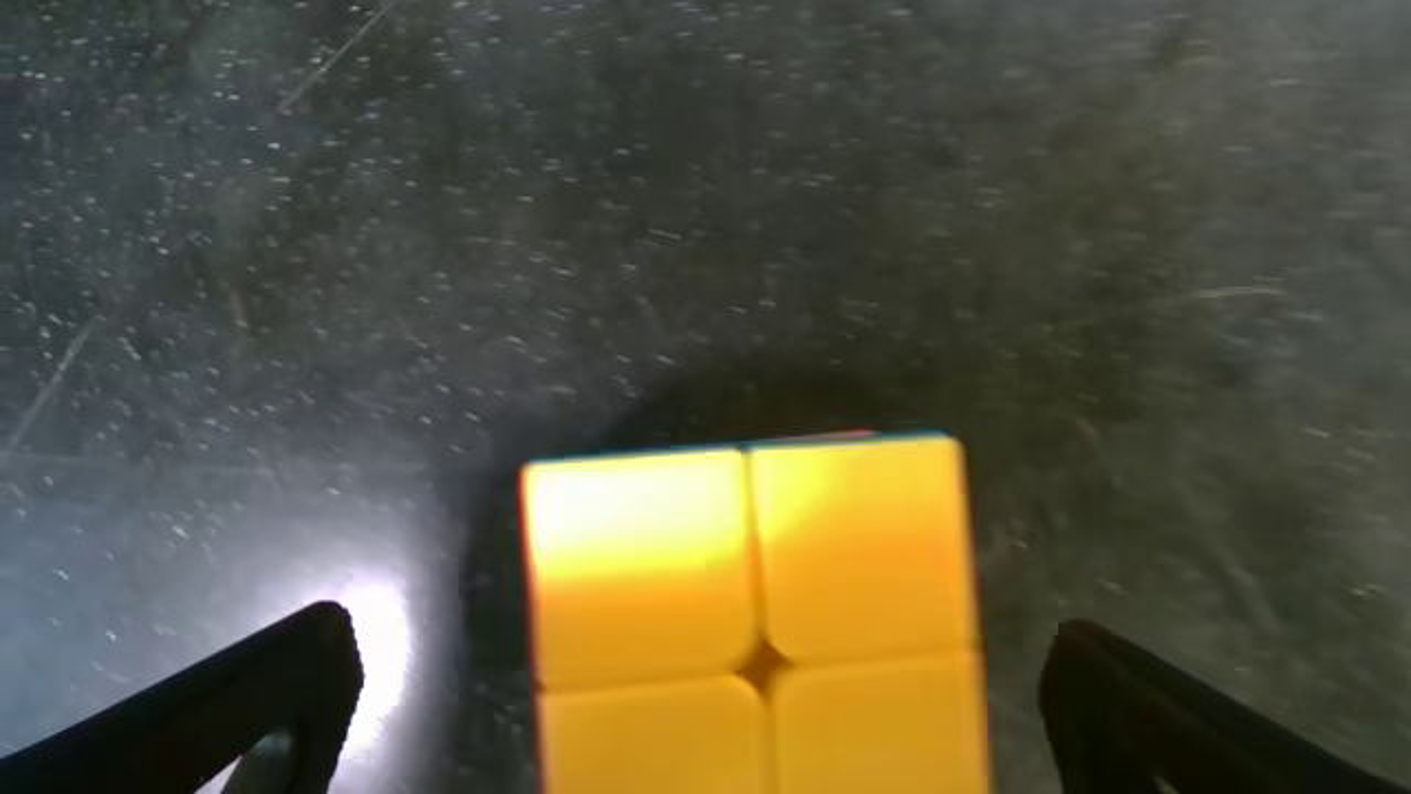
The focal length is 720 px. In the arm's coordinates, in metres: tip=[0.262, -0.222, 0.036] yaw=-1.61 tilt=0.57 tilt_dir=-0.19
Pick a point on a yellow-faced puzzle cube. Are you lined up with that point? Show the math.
Yellow-faced puzzle cube: at (750, 596)
Where the gripper would land: (703, 625)
Offset right in the image ≈ 0.004 m
Offset up in the image ≈ 0.006 m
Image right, in the arm's axes = (cos(yaw), sin(yaw)) = (cos(-1.61), sin(-1.61)) = (-0.039, -0.999)
Image up, in the arm's axes = (-sin(yaw), cos(yaw)) = (0.999, -0.039)
Move = offset right × image right + offset up × image up = 0.004 × (-0.039, -0.999) + 0.006 × (0.999, -0.039) = (0.006, -0.004) m
Target = tip + move = (0.262, -0.222) + (0.006, -0.004) = (0.268, -0.226) m
Length of the move = √(0.006² + (-0.004)²) = 0.007 m
Lined up (within 0.02 m)? 0.007 < 0.02, so yes
